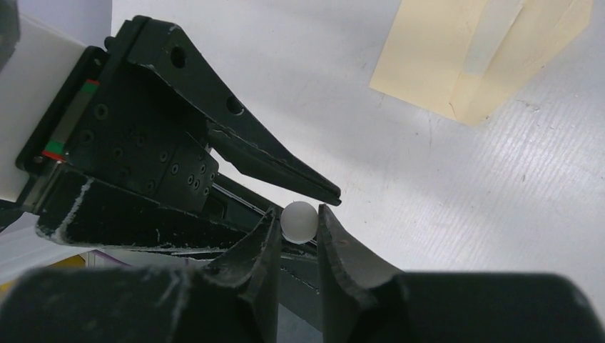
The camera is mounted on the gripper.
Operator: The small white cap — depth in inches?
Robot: About 5.0 inches.
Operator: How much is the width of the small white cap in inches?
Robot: About 0.5 inches.
